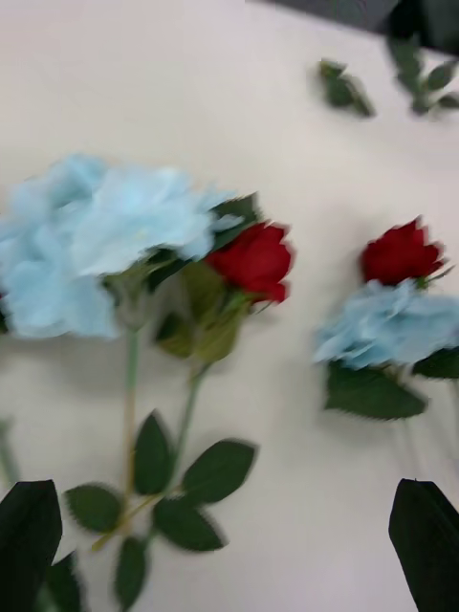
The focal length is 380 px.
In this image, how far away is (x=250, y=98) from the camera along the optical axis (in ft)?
1.337

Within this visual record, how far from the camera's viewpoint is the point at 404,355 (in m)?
0.319

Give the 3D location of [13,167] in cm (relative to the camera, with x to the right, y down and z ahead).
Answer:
(-16.2, -10.5, 28.2)

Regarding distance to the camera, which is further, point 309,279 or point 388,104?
point 388,104

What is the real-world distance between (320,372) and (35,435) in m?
0.253

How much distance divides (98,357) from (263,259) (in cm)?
14.6

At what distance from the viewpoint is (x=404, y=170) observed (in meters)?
0.509

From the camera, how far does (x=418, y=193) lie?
1.682 feet

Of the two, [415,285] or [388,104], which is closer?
[415,285]

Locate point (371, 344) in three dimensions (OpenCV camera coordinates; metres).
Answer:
(0.126, 0.034, 0.329)

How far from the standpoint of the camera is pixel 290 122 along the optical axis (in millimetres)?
427

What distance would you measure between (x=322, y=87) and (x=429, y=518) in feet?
1.659

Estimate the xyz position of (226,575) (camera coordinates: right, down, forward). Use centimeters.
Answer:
(-0.1, 21.0, 28.9)

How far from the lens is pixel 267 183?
393 mm

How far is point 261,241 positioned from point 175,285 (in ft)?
0.272

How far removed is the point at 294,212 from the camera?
40.1 centimetres

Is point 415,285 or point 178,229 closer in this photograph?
point 178,229

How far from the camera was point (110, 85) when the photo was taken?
33.4cm

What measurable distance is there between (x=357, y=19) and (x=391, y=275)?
2147 millimetres

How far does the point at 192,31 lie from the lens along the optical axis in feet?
1.282

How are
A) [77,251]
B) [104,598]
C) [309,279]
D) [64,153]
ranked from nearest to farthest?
[77,251]
[104,598]
[64,153]
[309,279]

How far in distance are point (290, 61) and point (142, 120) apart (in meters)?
0.228

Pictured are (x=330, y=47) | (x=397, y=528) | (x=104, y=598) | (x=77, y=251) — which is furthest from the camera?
(x=330, y=47)
